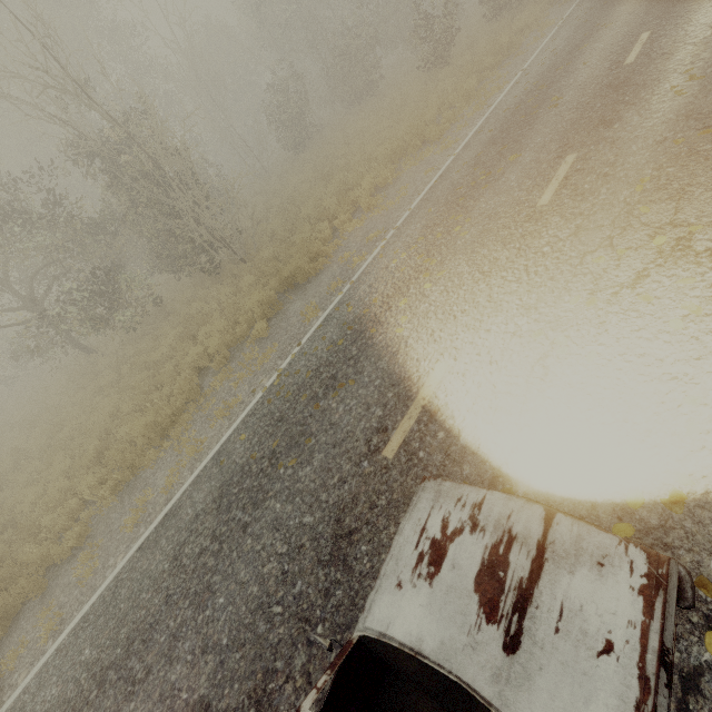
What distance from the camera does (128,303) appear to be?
563 inches

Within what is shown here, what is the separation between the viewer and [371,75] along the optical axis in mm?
22641

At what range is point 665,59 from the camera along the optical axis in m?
7.01

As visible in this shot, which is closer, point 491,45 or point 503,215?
point 503,215

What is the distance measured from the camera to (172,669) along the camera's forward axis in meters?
4.02

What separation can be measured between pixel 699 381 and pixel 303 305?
7598 millimetres

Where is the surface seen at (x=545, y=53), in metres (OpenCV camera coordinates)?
(6.04, -9.61, 11.33)

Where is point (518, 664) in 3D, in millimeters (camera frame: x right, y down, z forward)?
(859, 1627, 1876)

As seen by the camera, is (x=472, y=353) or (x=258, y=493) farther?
(x=258, y=493)

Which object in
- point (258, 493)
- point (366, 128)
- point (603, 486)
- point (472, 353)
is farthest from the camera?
point (366, 128)

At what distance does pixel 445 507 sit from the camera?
266 cm

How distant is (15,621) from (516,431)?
972cm

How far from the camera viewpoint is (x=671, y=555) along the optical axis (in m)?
2.57

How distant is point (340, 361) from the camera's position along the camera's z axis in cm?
625

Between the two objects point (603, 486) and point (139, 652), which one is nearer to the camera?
point (603, 486)

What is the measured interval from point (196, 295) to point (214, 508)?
37.4ft

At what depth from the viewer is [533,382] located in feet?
13.1

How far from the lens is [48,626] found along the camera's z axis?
6.01 m

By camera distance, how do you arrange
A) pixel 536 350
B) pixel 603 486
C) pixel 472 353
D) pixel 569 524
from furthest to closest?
pixel 472 353, pixel 536 350, pixel 603 486, pixel 569 524

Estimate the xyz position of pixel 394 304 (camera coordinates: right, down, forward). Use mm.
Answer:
(700, -944, 6496)

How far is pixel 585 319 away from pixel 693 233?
1.64 meters

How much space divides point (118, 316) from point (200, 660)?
1292 centimetres

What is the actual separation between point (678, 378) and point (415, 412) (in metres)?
2.60
